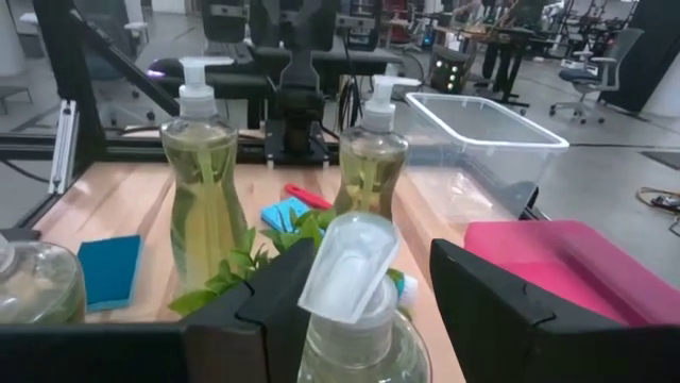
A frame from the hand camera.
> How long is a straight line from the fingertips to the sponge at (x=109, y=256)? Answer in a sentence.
The distance from the fingertips to the sponge at (x=109, y=256) is 41.1 centimetres.
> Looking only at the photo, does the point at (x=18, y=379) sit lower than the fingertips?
Yes.
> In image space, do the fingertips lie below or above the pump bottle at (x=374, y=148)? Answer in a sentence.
In the image, the fingertips are below the pump bottle at (x=374, y=148).
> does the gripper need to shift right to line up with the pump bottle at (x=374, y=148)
Yes
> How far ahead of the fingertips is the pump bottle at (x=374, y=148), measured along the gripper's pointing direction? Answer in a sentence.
Depth-wise, along the approach, the pump bottle at (x=374, y=148) lies in front of the fingers by 19.2 centimetres.
